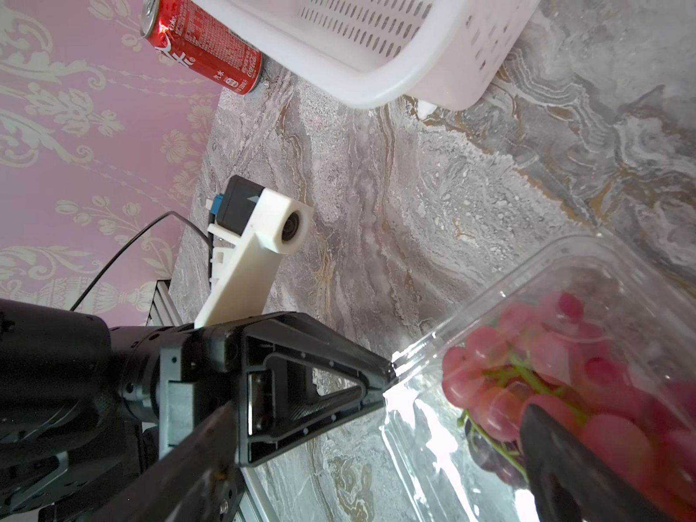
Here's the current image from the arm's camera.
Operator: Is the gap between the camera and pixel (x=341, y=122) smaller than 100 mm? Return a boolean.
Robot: False
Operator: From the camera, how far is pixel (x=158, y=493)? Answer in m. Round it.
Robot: 0.07 m
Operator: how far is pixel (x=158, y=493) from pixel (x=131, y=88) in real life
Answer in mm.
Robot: 549 mm
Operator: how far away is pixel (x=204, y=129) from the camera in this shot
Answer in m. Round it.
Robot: 0.54 m
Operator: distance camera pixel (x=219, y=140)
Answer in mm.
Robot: 459 mm
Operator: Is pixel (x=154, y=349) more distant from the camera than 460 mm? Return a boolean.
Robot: False
